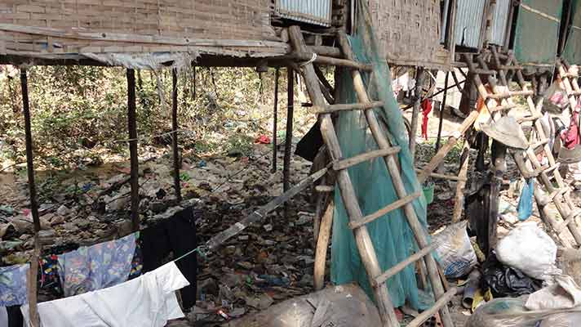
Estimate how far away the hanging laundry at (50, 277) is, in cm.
329.3
